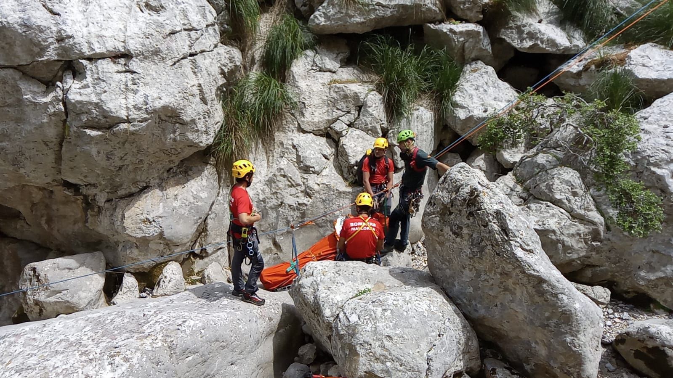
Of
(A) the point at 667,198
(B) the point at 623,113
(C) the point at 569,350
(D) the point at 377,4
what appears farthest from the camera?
(D) the point at 377,4

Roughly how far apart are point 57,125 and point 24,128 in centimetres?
46

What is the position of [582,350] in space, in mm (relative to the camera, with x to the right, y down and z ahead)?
(2397, 1576, 4035)

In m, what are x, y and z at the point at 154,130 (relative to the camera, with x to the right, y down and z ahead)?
(-2.81, -0.90, 6.38)

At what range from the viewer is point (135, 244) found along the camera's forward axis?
6926 mm

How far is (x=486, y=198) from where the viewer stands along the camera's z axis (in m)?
4.30

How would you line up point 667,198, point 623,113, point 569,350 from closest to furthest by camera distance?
1. point 569,350
2. point 667,198
3. point 623,113

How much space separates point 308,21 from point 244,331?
6344 millimetres

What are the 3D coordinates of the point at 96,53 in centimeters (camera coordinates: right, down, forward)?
(-335, -189, 579)

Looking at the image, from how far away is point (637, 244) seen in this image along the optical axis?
571cm

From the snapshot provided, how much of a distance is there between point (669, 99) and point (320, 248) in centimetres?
586

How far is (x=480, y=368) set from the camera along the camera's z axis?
4.54 metres

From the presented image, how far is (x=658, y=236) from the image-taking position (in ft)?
18.5

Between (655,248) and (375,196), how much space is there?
4.09m

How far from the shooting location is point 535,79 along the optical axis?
916cm

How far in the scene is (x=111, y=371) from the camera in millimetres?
3863

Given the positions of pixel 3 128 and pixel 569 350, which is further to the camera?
pixel 3 128

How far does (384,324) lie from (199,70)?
4.96 meters

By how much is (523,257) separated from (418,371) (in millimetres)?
1516

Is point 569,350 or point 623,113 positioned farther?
point 623,113

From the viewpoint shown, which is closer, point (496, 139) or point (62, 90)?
point (62, 90)

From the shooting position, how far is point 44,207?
7.07 m

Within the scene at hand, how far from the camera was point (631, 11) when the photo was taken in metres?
8.45
